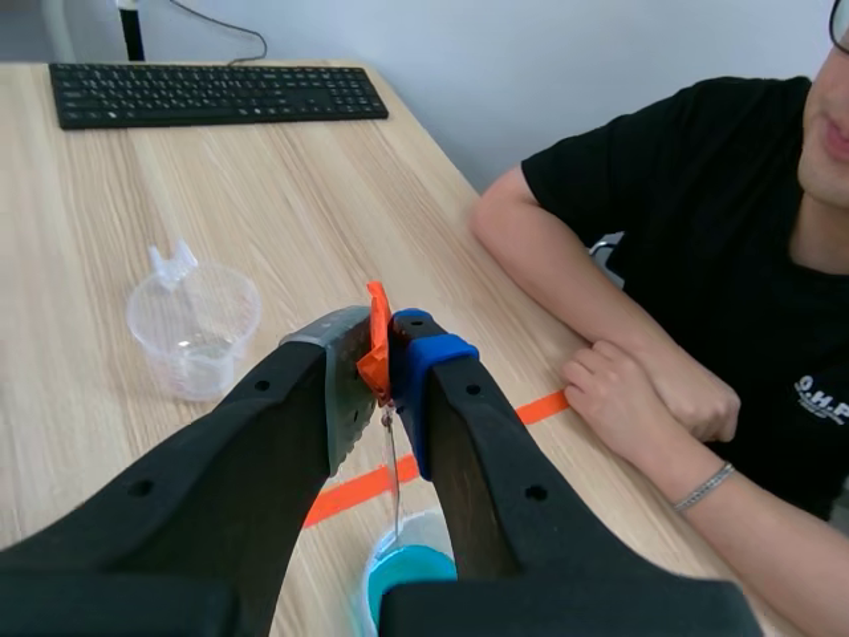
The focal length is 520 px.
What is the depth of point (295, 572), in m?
0.371
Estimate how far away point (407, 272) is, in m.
0.588
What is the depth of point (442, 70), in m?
0.842
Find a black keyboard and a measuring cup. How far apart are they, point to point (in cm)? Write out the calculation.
Black keyboard: at (98, 96), depth: about 61.5 cm
Measuring cup: at (193, 315), depth: about 44.9 cm
Difference across the image: about 32.6 cm
Depth difference = 61.5 - 44.9 = 16.6 cm
Straight-line distance = sqrt(difference across the image^2 + depth difference^2) = sqrt(32.6^2 + 16.6^2) = 36.6 cm
